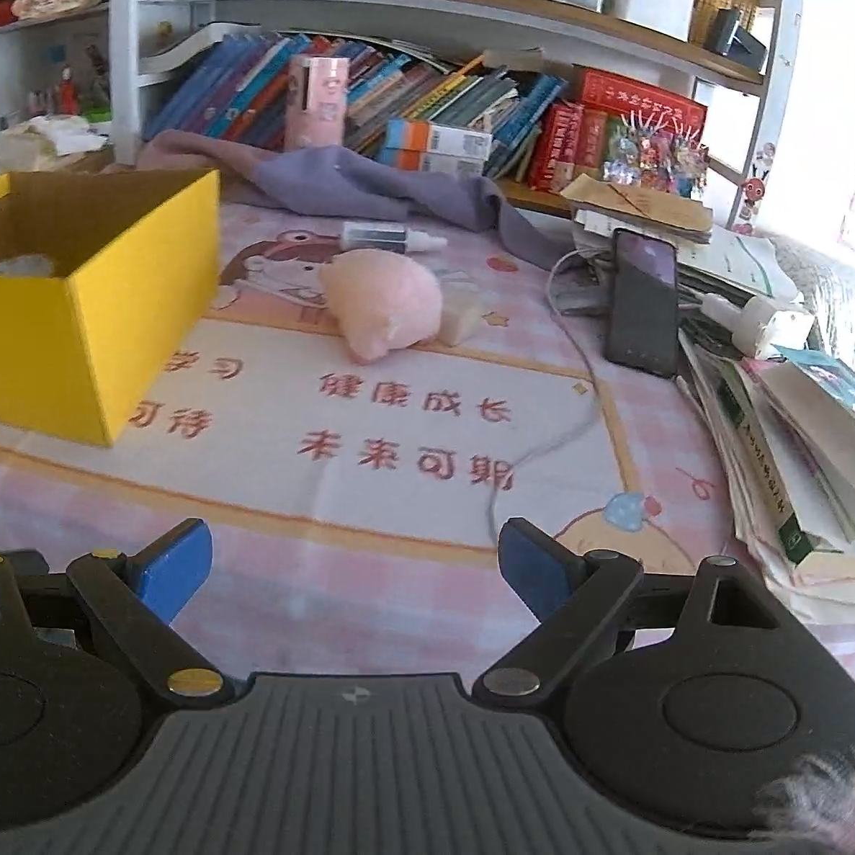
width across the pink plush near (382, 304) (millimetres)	85
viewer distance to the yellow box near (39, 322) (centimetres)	25.5
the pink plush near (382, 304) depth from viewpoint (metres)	0.369
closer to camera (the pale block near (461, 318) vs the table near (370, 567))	table
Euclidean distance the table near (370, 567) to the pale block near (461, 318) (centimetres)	24.3
